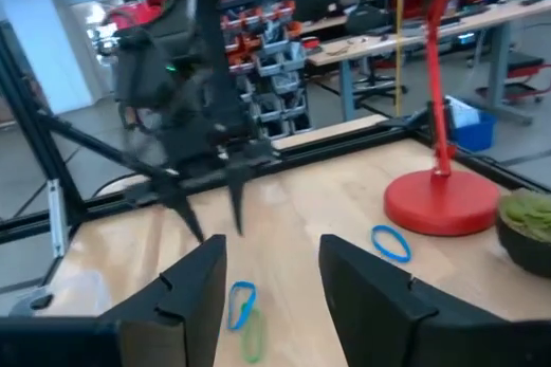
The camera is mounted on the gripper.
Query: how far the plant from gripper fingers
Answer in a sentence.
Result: I'd put it at 367 mm.
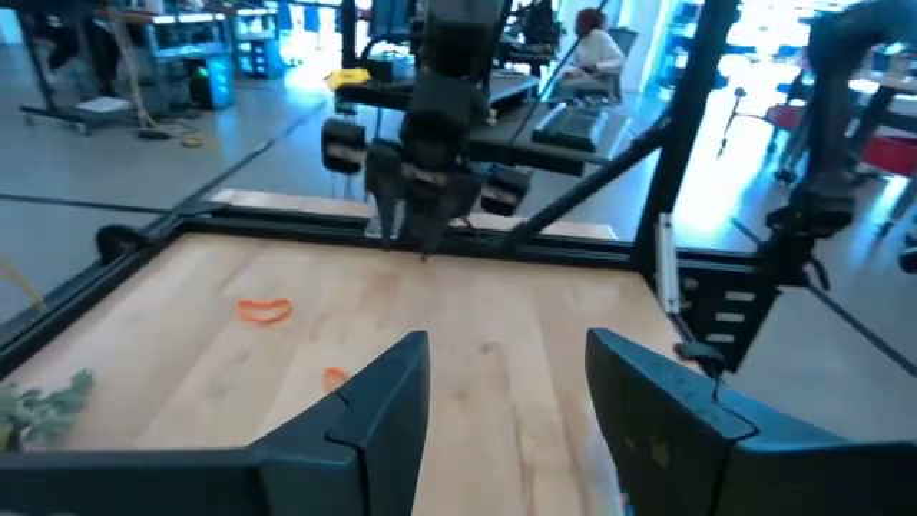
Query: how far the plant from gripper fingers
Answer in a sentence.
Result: I'd put it at 432 mm.
